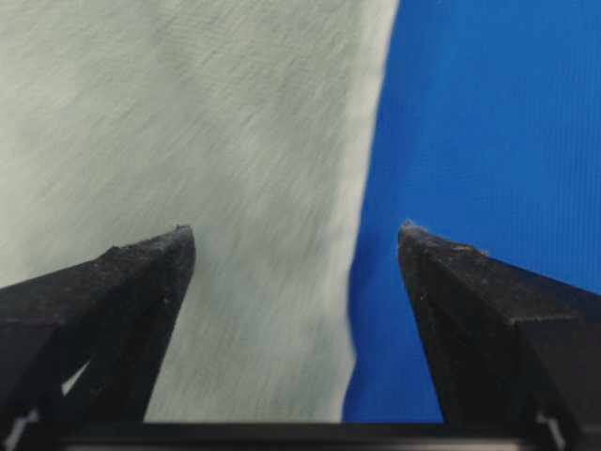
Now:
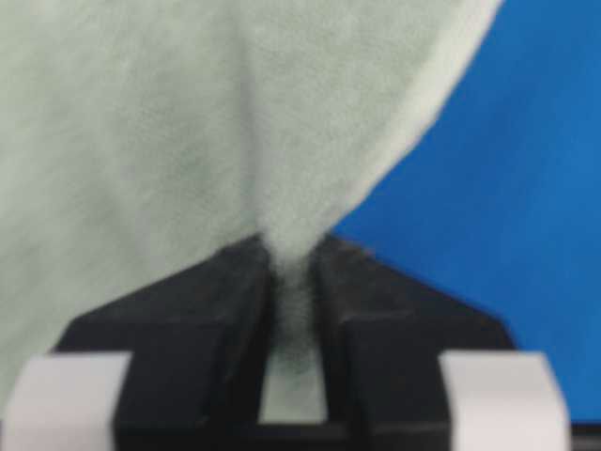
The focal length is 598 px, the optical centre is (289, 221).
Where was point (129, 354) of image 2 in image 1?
on the gripper
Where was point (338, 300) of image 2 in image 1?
on the gripper
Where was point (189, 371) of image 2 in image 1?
on the gripper
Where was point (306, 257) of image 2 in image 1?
moved
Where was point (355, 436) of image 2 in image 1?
on the gripper
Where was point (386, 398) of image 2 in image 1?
on the gripper
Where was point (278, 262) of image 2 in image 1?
moved
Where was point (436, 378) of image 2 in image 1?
on the gripper
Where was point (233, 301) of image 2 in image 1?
on the gripper
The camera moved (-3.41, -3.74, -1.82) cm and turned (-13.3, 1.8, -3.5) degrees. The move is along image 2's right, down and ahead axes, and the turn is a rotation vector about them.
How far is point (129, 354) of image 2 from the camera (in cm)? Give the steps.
Same point in image 1: it moves with the camera, so can't triangulate
Depth by eye ~ 8.0 cm
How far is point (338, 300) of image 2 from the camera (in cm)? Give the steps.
Same point in image 1: it moves with the camera, so can't triangulate
Depth by eye ~ 9.8 cm
